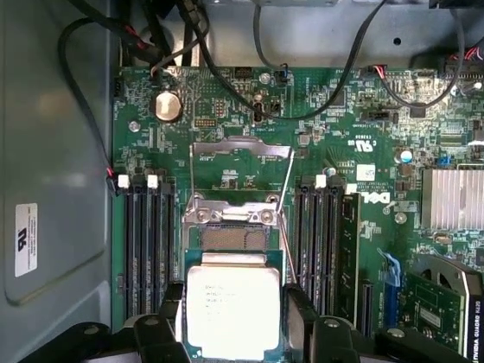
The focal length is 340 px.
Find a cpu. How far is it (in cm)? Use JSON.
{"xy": [233, 308], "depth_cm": 14.3}
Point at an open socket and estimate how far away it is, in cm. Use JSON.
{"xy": [228, 235], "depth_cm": 24.5}
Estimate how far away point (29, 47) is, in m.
0.143
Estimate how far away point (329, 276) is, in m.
0.245
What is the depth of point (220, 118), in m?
0.248
